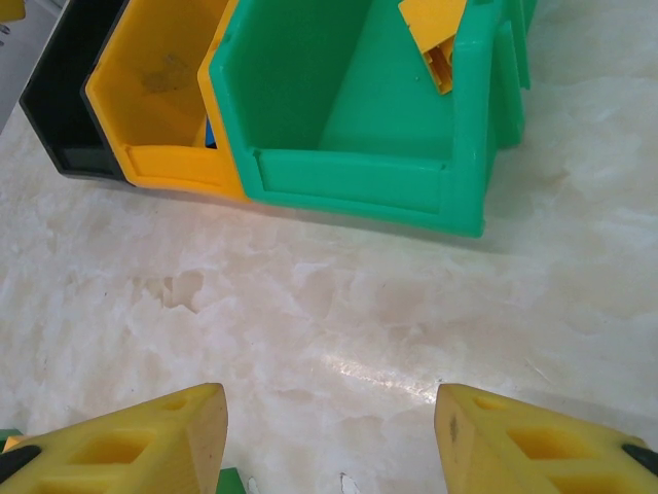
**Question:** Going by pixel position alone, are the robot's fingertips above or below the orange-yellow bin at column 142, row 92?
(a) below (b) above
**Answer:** a

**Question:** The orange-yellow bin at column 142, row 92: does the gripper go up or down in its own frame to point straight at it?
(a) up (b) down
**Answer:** a

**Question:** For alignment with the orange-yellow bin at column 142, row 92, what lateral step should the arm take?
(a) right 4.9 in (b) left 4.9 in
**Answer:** b

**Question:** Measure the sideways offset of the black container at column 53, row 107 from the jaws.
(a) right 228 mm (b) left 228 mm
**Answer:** b

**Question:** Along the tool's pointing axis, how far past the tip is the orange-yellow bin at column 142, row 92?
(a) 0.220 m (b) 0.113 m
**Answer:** a

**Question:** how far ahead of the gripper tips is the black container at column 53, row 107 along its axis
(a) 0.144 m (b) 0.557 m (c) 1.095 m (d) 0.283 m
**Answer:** d

